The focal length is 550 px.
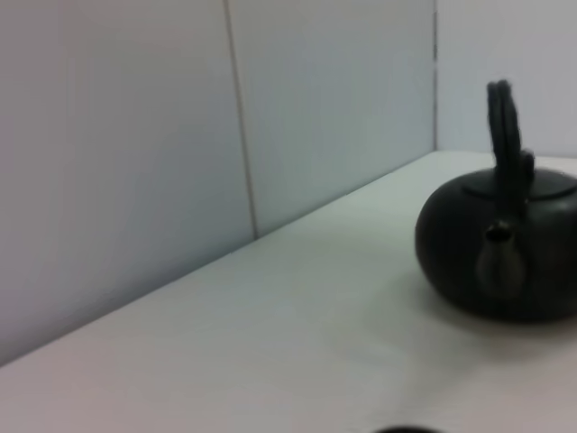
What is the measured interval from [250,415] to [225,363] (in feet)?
0.18

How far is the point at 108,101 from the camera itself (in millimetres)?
415

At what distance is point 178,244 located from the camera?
0.49m

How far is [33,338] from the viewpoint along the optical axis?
0.41m

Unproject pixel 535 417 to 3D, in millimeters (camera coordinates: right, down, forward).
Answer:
(130, 102, 285)

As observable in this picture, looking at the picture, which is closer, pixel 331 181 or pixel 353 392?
pixel 353 392

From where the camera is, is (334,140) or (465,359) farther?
(334,140)

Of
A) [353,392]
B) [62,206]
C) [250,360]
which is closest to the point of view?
[353,392]

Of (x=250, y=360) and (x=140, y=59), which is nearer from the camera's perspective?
(x=250, y=360)

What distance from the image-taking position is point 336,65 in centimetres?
61.1

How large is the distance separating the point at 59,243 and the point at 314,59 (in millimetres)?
322

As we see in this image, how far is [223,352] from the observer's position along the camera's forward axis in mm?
371

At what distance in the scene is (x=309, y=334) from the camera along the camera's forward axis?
38.1 cm

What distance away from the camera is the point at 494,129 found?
343mm

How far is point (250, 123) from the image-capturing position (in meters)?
0.53

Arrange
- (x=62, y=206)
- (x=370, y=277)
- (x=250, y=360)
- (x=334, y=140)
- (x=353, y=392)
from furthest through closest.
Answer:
(x=334, y=140)
(x=370, y=277)
(x=62, y=206)
(x=250, y=360)
(x=353, y=392)

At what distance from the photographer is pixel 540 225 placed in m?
0.33

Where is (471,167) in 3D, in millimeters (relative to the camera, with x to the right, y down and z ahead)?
(250, -68, 732)

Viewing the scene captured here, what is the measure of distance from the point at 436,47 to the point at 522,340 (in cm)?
53.8

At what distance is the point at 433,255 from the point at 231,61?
10.06 inches

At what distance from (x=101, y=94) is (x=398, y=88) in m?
0.43

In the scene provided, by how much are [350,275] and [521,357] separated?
0.16 m

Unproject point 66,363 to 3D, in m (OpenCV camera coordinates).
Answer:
(-0.147, 0.099, 0.378)
